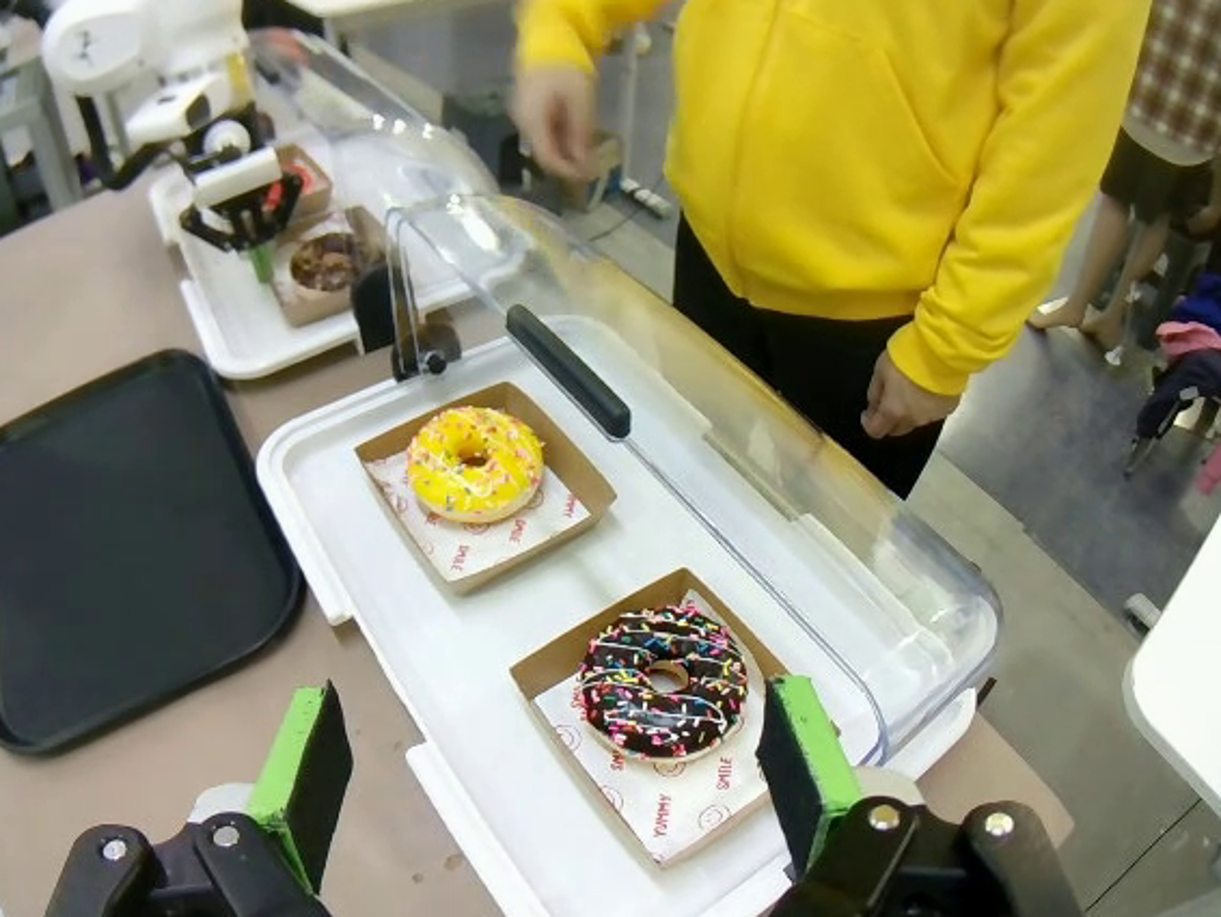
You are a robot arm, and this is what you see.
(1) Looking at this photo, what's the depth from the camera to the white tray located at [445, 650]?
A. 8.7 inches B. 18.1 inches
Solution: B.
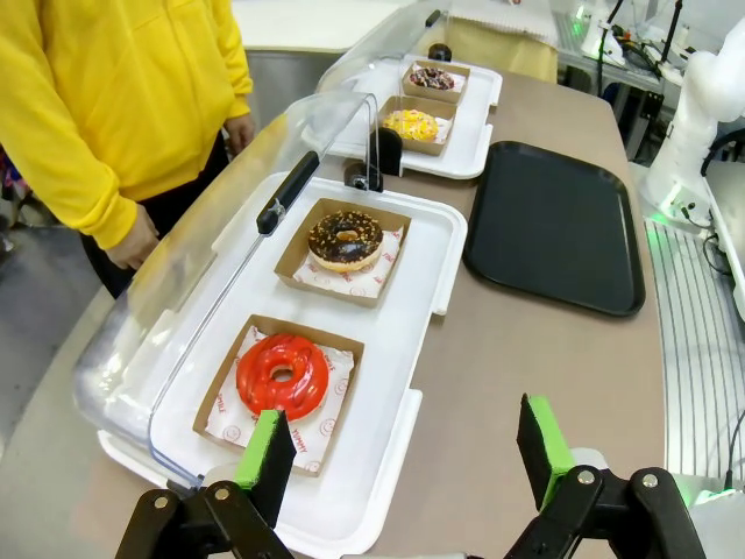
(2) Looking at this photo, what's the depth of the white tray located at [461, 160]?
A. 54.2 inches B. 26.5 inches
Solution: B.
